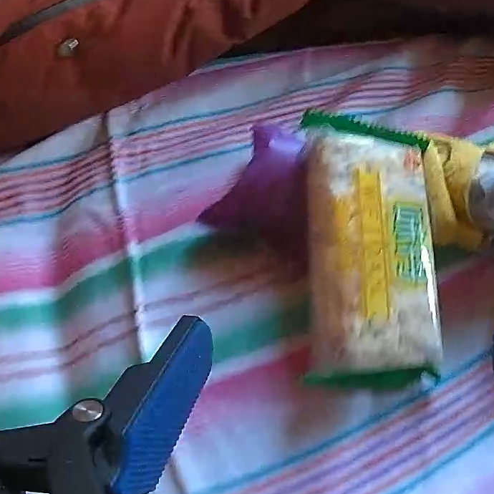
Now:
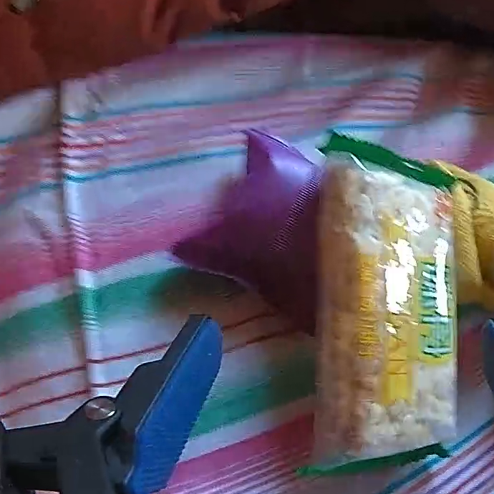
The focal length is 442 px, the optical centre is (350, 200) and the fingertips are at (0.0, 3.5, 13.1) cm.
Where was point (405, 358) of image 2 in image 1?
[382, 281]
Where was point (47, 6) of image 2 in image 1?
[85, 52]
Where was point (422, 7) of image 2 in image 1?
[396, 7]
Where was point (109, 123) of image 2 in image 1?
[149, 136]
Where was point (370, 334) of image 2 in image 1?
[350, 263]
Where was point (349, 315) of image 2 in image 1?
[331, 249]
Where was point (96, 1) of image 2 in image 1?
[123, 43]
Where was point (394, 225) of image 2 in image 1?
[365, 176]
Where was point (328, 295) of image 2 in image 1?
[315, 238]
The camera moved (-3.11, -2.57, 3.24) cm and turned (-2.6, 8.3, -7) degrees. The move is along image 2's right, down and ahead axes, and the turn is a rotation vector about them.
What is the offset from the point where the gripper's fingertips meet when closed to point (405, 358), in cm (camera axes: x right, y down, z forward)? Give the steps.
In image 1: (382, 281)
Lens distortion: too large to triangulate
Estimated depth ≈ 12.3 cm
Right of the camera ≈ 1.6 cm
Down from the camera ≈ 4.6 cm
Offset = (right, down, depth) - fingertips = (1.6, 4.6, 12.3) - (0.0, 3.5, 13.1) = (1.6, 1.1, -0.8) cm
Would the fingertips close on that exact spot? yes
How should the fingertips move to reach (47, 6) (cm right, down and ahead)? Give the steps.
In image 1: (85, 52)
Lens distortion: too large to triangulate
Estimated depth ≈ 12.6 cm
Right of the camera ≈ -11.5 cm
Down from the camera ≈ -7.4 cm
Offset = (right, down, depth) - fingertips = (-11.5, -7.4, 12.6) - (0.0, 3.5, 13.1) = (-11.5, -10.9, -0.5) cm
Would the fingertips close on that exact spot? no
